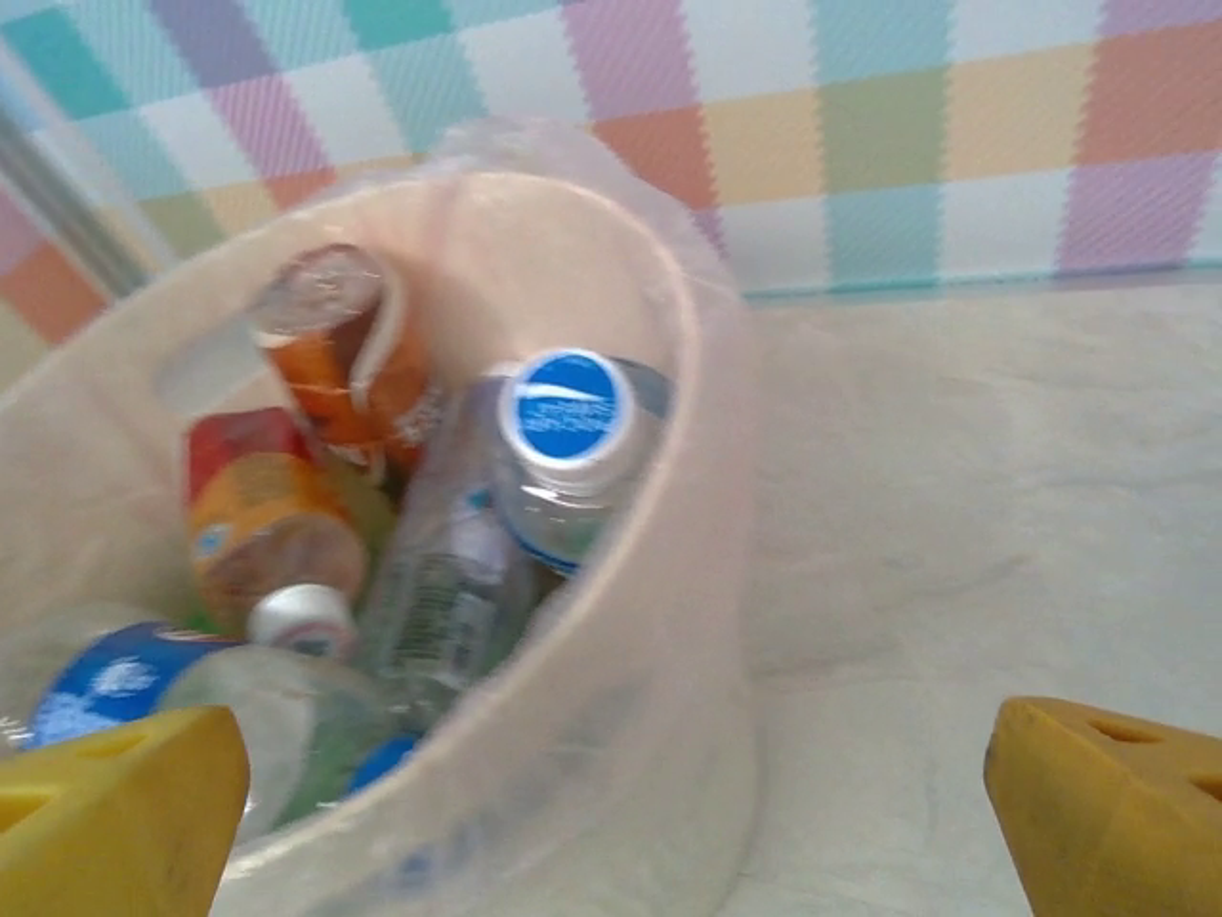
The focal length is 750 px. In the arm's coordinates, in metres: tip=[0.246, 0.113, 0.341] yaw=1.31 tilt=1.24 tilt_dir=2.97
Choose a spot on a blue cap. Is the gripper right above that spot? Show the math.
Blue cap: at (568, 425)
Where the gripper would land: below the picture
Offset right in the picture ≈ -0.016 m
Offset up in the picture ≈ 0.087 m
Picture right, in the arm's axes = (cos(yaw), sin(yaw)) = (cos(1.31), sin(1.31)) = (0.258, 0.966)
Picture up, in the arm's axes = (-sin(yaw), cos(yaw)) = (-0.966, 0.258)
Move = offset right * picture right + offset up * picture up = -0.016 * (0.258, 0.966) + 0.087 * (-0.966, 0.258) = (-0.088, 0.007) m
Target = tip + move = (0.246, 0.113) + (-0.088, 0.007) = (0.158, 0.120) m
Length of the move = sqrt((-0.088)^2 + 0.007^2) = 0.088 m
Lined up (within 0.02 m)? 0.088 >= 0.02, so no
